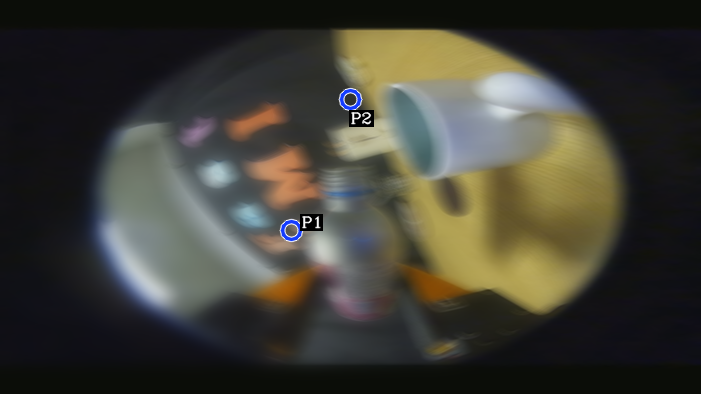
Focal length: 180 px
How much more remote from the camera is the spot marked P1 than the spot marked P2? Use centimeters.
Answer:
46.9
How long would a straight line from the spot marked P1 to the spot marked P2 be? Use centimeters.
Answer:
94.2
